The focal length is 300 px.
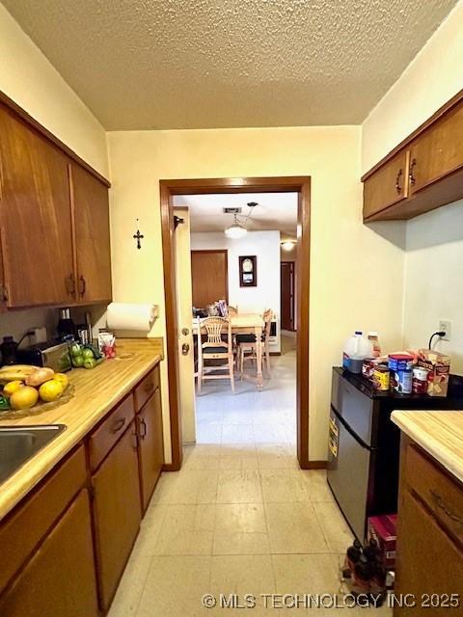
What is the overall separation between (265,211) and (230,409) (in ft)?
8.50

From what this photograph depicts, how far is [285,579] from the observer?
1.36 m

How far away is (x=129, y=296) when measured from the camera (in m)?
2.05

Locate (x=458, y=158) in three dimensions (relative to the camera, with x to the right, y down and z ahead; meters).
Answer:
(0.82, -0.54, 1.08)

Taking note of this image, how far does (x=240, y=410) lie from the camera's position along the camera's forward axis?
323 cm

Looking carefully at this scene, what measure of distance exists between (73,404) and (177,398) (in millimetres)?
1051

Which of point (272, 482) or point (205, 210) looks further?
point (205, 210)

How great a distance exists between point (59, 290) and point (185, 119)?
127 cm

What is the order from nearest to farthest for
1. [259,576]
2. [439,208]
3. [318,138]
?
[259,576] < [439,208] < [318,138]

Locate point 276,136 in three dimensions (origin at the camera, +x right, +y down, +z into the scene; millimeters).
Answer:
(292, -1121, 1950)

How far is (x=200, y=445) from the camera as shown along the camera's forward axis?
8.21ft

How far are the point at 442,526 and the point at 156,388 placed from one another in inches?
62.2

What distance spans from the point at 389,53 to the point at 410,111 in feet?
0.86

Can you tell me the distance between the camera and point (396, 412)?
111 centimetres

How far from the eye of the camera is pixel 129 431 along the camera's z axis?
1455 mm

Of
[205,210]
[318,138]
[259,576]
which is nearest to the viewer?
[259,576]

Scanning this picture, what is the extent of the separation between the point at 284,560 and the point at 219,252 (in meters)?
4.68

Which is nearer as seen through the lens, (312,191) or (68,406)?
(68,406)

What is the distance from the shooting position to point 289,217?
441 centimetres

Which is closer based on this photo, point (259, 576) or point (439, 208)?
point (259, 576)

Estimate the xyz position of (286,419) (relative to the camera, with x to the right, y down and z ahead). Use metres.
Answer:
(0.55, 1.10, 2.96)

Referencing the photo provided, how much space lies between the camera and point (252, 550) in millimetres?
1505

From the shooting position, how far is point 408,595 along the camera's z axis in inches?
40.3
